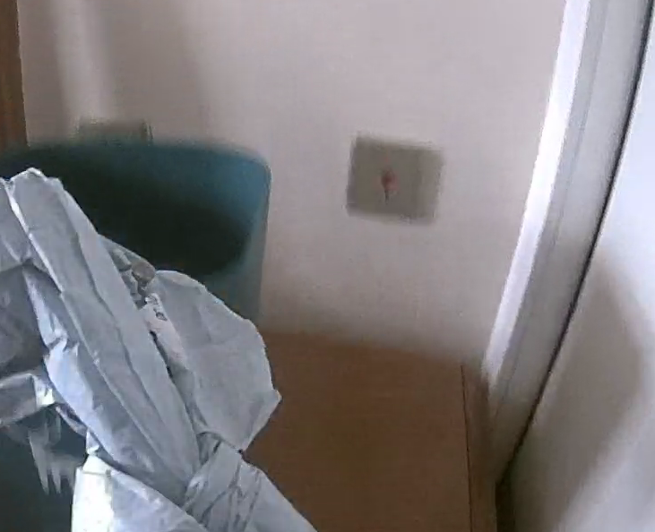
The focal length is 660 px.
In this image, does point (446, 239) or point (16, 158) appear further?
point (446, 239)

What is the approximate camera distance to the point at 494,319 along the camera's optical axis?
0.742 metres

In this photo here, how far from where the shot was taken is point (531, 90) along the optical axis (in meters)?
0.619

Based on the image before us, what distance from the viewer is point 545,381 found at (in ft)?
2.309

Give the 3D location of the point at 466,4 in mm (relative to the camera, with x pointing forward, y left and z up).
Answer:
(585, -141, 256)

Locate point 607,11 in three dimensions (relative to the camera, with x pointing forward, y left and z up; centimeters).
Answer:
(51.3, -25.4, 23.7)

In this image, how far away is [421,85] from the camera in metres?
0.627

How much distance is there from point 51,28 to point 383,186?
0.381 meters

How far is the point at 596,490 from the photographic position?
0.480 metres

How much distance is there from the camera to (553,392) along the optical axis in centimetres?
65.5

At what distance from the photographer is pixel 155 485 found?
98 mm

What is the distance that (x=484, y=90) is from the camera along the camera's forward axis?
0.624 meters

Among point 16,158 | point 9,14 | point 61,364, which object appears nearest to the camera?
point 61,364

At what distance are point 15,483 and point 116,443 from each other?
1.086ft

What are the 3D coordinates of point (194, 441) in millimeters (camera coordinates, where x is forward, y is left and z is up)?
(104, 22, -29)

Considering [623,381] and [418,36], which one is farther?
[418,36]

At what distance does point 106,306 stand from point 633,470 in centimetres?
43.8

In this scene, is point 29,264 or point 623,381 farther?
point 623,381

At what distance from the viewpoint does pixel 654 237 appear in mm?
461

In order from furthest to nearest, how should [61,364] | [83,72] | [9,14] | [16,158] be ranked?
[83,72]
[9,14]
[16,158]
[61,364]

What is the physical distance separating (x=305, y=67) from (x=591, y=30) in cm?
27.5

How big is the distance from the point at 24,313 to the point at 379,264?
62.5cm

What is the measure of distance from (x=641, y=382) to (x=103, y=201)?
0.433 meters
